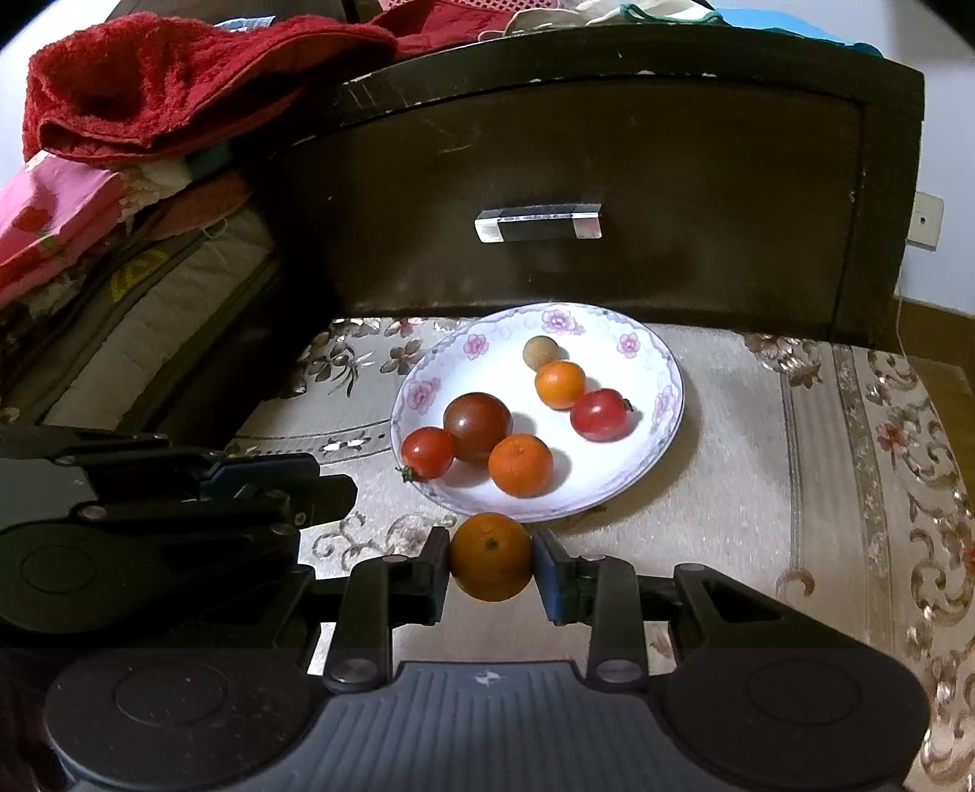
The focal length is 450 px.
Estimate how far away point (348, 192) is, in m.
0.32
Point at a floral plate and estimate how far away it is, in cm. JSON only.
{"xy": [610, 488], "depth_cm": 21.4}
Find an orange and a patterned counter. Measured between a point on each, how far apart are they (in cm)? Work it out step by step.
Orange: at (491, 556), depth ≈ 12.9 cm
Patterned counter: at (732, 476), depth ≈ 22.9 cm
Gap in the image plane ≈ 13.7 cm
Depth gap = 22.9 - 12.9 = 10.0 cm
Total distance = √(gap in the image plane² + depth gap²) = √(13.7² + 10.0²) = 17.0 cm
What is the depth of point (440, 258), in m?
0.35
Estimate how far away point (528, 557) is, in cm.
13.3
